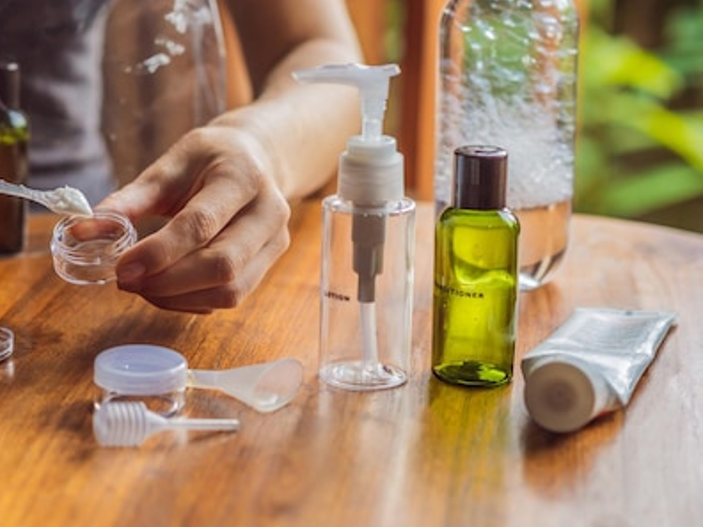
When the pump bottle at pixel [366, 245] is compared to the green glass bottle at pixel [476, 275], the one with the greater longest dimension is the pump bottle.
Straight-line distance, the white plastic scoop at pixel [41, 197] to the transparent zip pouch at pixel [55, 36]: twenty-five centimetres.
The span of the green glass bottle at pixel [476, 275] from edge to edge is three centimetres.
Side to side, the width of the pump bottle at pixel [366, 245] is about four centimetres.
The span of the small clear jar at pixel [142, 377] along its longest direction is four centimetres.
